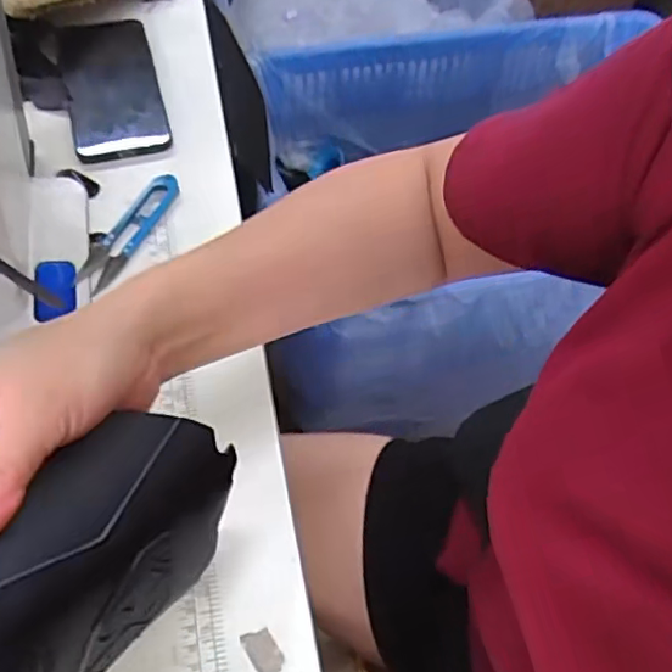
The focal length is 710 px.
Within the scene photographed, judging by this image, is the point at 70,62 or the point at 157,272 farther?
the point at 70,62

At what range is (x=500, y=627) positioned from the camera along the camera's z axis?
0.412 meters

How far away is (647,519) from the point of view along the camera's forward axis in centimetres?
24.9

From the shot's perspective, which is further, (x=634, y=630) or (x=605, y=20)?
(x=605, y=20)

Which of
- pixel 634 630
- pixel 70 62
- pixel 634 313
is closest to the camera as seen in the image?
pixel 634 630

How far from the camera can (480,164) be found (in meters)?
0.387

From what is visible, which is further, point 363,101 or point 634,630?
point 363,101

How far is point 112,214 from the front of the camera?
56.0 cm

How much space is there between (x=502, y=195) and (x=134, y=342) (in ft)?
0.692

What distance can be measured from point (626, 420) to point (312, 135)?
937 millimetres

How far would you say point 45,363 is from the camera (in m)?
0.281

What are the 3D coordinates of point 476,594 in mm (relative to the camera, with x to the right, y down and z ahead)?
(94, 174, 473)

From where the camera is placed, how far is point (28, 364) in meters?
0.279

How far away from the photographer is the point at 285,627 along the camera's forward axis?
1.303ft

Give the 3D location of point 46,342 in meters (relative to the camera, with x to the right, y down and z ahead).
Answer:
(-0.118, 0.003, 0.289)

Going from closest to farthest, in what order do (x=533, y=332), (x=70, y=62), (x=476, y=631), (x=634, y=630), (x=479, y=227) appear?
(x=634, y=630) < (x=479, y=227) < (x=476, y=631) < (x=70, y=62) < (x=533, y=332)

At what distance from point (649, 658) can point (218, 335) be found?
22.9 cm

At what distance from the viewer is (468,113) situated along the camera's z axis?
3.744 feet

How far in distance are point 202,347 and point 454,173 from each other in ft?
0.556

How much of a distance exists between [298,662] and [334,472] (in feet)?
0.846

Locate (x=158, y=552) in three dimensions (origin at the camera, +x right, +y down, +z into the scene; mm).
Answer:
(-78, 95, 309)

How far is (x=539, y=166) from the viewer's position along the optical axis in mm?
377

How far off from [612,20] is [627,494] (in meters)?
0.988
